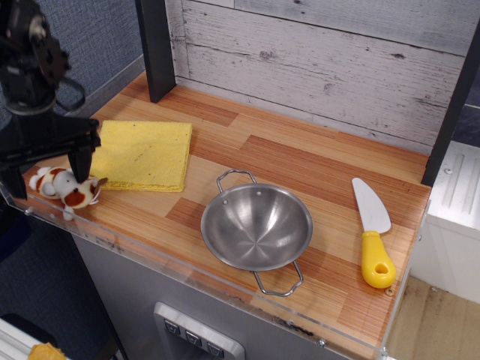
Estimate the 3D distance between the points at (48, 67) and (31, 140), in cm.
7.6
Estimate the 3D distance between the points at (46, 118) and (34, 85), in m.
0.039
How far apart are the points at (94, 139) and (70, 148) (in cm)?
2.3
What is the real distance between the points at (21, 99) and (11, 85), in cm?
1.3
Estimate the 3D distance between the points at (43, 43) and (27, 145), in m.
0.102
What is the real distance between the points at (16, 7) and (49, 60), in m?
0.059
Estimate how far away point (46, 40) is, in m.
0.323
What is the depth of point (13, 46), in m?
0.305
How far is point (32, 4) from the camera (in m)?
0.302
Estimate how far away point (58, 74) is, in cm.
35.5
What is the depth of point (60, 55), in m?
0.351
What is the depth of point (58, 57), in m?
0.348
